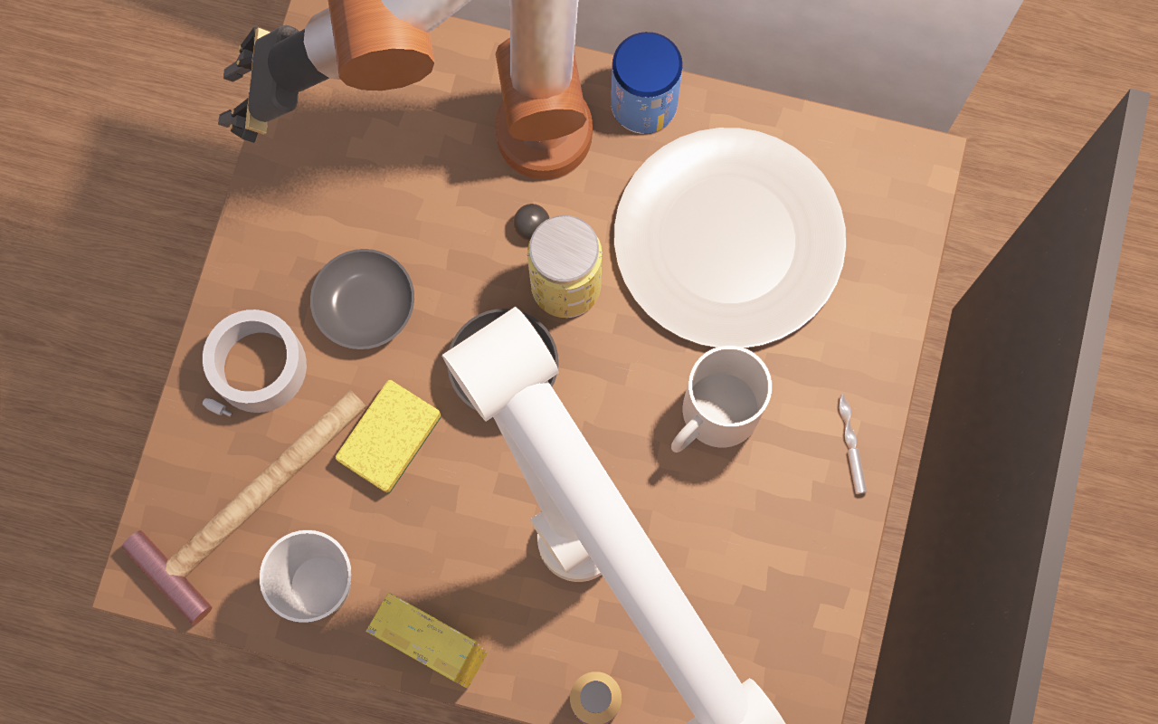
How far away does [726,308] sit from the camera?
172.6 cm

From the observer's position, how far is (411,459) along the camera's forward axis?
5.531 feet

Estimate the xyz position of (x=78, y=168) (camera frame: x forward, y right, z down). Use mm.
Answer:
(2447, -763, -294)

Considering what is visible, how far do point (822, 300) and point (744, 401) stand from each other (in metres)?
0.137

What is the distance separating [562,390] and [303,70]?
46.8cm

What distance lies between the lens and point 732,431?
5.284 ft

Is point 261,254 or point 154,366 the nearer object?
point 261,254

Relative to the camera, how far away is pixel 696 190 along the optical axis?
5.774 ft

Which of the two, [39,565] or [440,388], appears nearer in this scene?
[440,388]

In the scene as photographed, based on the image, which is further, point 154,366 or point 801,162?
point 154,366

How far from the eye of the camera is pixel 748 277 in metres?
1.736

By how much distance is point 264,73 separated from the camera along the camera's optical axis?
1.471 metres

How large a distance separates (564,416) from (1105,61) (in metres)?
1.535

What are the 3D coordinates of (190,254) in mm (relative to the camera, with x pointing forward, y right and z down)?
(2413, -583, -161)

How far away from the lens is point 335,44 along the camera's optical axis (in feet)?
4.437

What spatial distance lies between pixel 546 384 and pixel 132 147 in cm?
138.9

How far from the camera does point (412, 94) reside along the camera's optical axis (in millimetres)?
1794

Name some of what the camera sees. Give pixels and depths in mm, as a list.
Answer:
- plate (730, 237): 1747 mm
- jar (564, 266): 1605 mm
